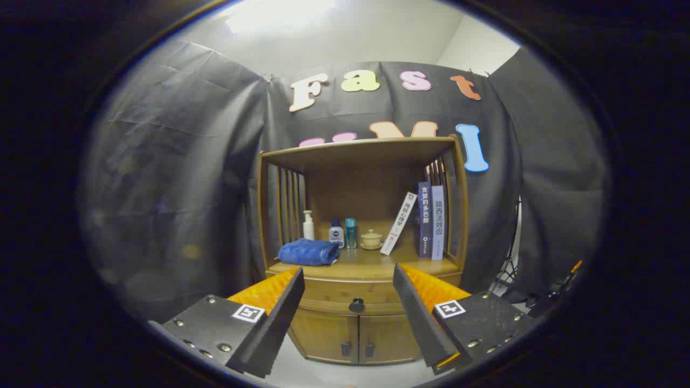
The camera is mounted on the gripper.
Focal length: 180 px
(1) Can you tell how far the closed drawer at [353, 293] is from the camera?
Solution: 385 mm, roughly.
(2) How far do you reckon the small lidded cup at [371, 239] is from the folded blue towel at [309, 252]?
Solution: roughly 249 mm
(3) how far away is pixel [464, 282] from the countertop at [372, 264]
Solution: About 684 mm, straight-line.
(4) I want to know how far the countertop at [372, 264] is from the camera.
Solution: Somewhere near 491 mm.
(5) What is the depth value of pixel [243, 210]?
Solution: Roughly 815 mm.
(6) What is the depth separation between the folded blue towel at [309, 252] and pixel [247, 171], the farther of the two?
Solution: by 359 mm
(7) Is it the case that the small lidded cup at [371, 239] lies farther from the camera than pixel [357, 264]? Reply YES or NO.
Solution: YES
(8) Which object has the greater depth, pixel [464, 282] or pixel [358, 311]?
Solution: Pixel [464, 282] is farther.
